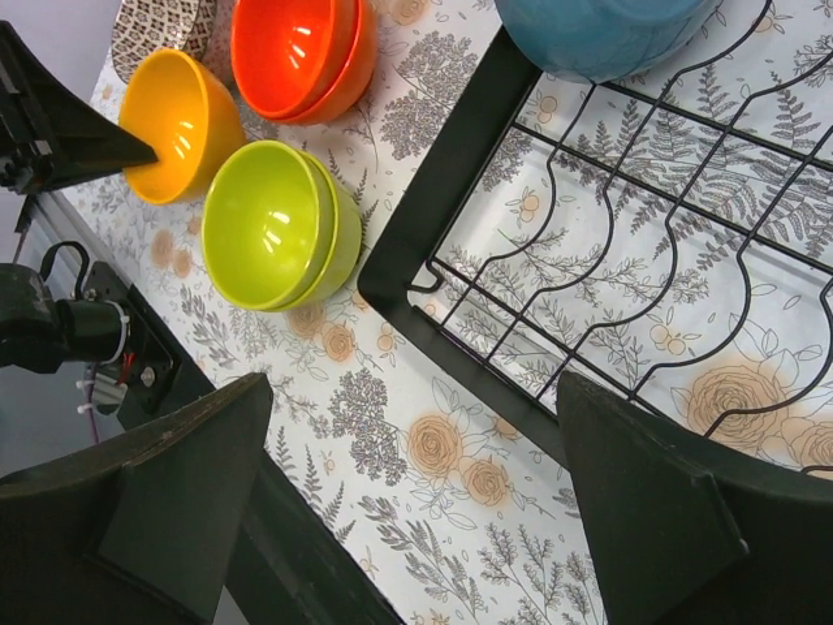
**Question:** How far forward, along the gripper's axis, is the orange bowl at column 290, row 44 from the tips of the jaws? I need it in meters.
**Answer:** 0.306

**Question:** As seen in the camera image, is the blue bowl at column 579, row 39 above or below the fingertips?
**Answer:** above

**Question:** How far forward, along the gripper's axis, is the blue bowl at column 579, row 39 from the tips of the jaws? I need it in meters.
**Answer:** 0.154

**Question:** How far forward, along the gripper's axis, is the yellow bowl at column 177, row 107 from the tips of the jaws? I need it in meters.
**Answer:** 0.308

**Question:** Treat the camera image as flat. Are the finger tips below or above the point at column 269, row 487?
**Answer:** above

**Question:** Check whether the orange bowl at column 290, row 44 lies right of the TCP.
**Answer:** nope

